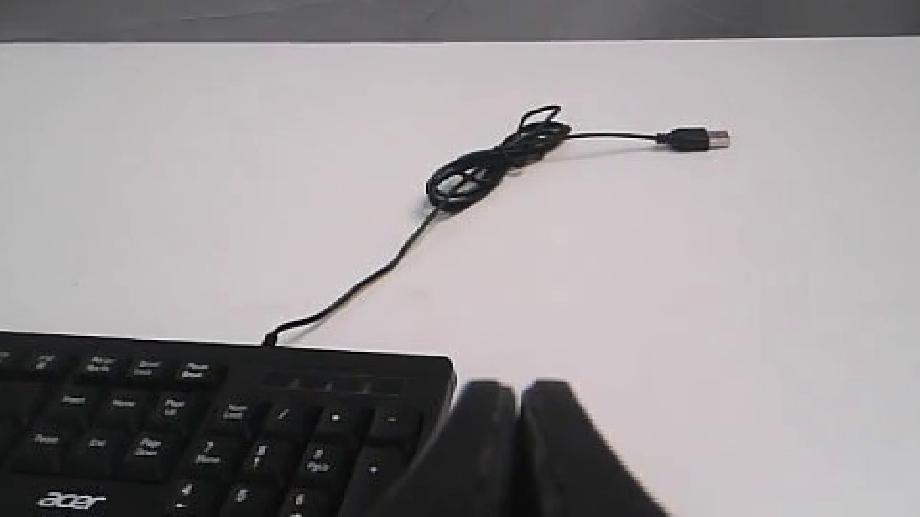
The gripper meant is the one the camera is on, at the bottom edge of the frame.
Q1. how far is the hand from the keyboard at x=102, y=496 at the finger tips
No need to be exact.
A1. The gap is 0.23 metres.

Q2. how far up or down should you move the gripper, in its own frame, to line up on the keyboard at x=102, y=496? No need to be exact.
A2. Move 0.11 metres down.

